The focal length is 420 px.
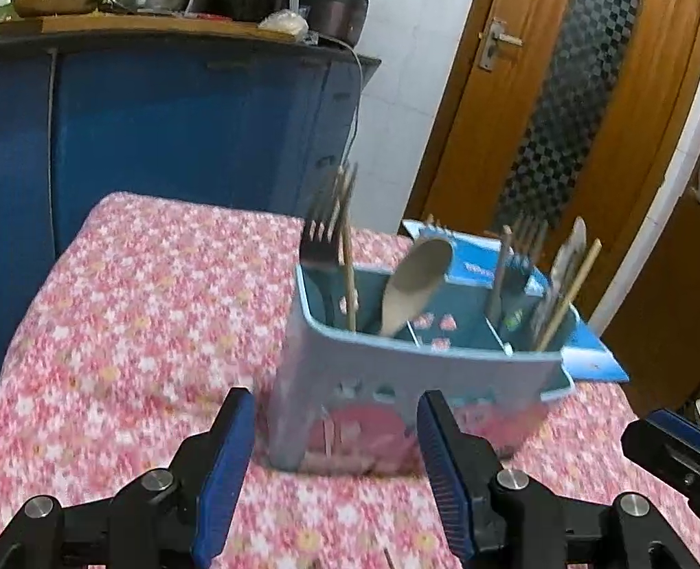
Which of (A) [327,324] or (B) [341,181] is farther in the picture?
(A) [327,324]

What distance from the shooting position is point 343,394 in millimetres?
198

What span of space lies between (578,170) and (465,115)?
1.478 ft

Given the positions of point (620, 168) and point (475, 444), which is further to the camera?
point (620, 168)

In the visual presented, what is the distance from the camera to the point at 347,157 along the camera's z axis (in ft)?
5.155

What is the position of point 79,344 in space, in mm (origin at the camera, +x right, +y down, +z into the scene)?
(-184, 40, 244)

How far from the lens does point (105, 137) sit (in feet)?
1.607

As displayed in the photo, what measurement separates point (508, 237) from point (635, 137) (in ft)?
4.588

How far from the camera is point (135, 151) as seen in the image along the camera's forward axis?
56.5cm

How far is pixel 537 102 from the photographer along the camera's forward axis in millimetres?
1214

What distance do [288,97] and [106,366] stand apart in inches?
34.48

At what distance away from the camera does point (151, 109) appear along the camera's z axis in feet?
1.808

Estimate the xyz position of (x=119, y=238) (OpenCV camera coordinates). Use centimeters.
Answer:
(-22.7, -4.7, 37.1)

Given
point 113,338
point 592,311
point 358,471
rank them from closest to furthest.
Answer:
point 358,471, point 113,338, point 592,311

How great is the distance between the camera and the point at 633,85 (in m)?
1.092

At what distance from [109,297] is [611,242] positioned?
1593 mm

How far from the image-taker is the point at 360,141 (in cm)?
154.5

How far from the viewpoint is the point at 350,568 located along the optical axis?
18.3 centimetres

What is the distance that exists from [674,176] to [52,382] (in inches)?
68.15

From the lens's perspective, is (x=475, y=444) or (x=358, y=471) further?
(x=358, y=471)

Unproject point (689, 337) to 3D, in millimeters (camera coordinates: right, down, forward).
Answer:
(973, 144, 915)

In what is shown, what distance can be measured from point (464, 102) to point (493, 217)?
0.422m

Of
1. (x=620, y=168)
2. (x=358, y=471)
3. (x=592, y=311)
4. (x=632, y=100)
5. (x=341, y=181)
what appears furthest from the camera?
(x=592, y=311)
